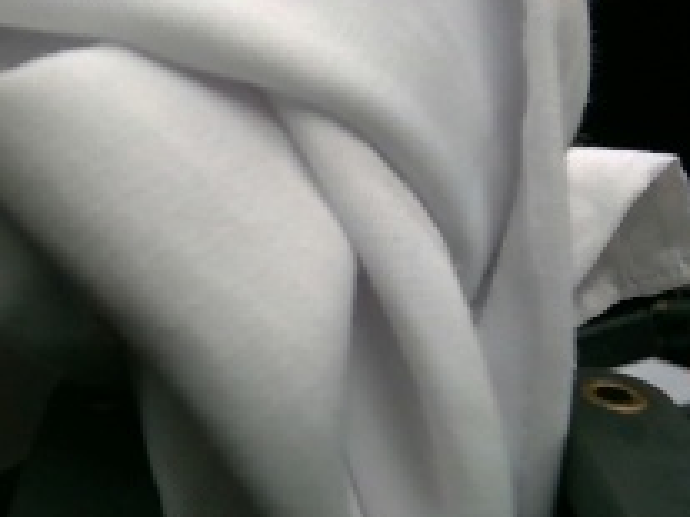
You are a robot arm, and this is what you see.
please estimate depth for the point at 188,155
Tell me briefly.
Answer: The point at 188,155 sits 59 mm from the camera.
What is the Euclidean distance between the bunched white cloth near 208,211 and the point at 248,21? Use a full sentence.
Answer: The estimated distance from the point at 248,21 to the bunched white cloth near 208,211 is 17 mm.
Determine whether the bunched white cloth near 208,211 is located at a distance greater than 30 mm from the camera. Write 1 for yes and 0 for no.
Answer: 1
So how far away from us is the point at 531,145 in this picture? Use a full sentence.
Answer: From the lens, the point at 531,145 is about 76 mm away.
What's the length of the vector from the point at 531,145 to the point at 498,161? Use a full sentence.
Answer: The actual distance between the point at 531,145 and the point at 498,161 is close to 4 mm.
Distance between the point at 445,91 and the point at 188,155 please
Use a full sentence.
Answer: The distance of the point at 445,91 from the point at 188,155 is about 26 mm.
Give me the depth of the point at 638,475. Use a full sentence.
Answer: The estimated depth of the point at 638,475 from the camera is 71 mm.
